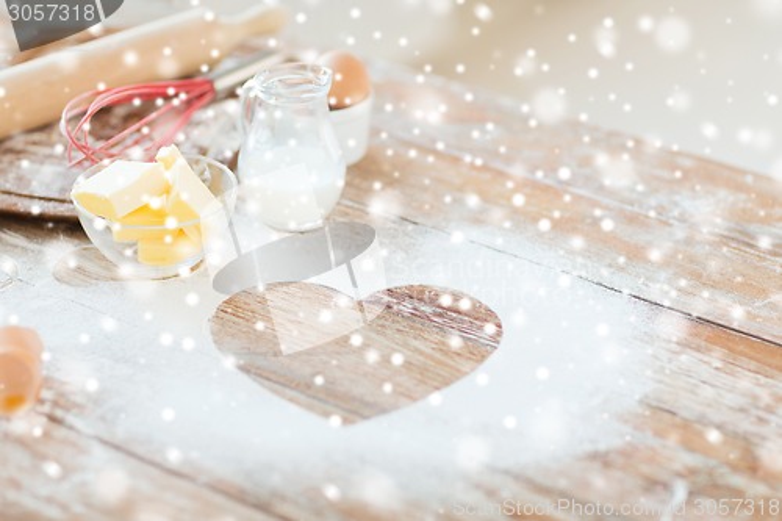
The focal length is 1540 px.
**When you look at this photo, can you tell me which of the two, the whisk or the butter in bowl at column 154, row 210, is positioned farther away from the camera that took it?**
The whisk

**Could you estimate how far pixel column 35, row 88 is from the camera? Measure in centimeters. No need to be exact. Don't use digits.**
One hundred thirteen centimetres

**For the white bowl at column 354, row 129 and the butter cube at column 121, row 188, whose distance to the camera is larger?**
The white bowl

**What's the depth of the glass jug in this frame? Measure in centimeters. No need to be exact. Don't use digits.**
One hundred four centimetres

